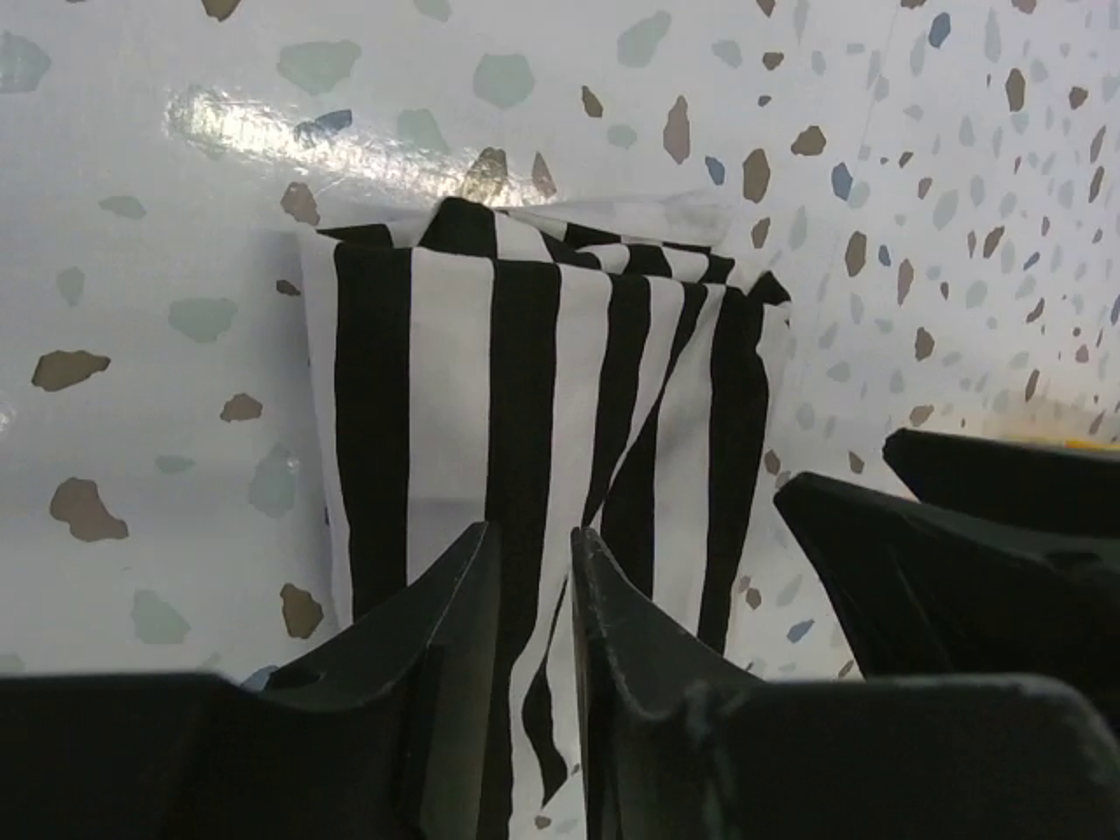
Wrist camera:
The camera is 19.2cm above the table.
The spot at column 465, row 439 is 4.7cm above the table.
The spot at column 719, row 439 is 2.5cm above the table.
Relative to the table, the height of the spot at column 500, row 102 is 0.0cm.
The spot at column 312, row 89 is 0.0cm above the table.
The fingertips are 7.4cm off the table.
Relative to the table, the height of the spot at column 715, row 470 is 2.6cm.
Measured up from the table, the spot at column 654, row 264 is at 1.9cm.
